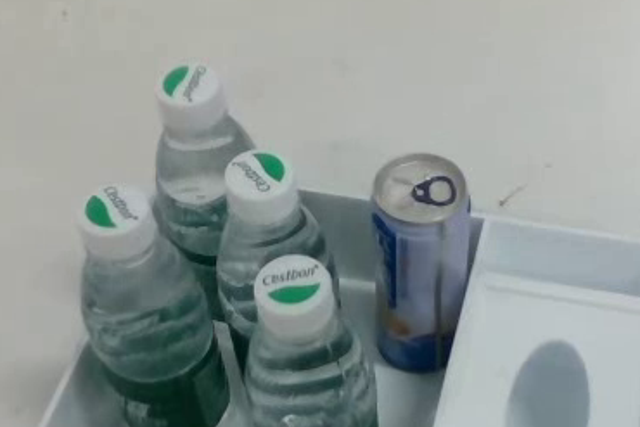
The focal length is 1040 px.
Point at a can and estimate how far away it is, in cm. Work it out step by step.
Location: (419, 258)
Edge pixels: (377, 265), (469, 260)
Size in pixels = sqrt((469 - 377)^2 + (265 - 260)^2) = 92 px
Actual size: about 4.8 cm
Distance = focal length * actual size / size in pixels = 1040 * 4.8 / 92 = 54.3 cm
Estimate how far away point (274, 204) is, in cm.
45.7
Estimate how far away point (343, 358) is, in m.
0.449
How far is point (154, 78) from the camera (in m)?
0.781
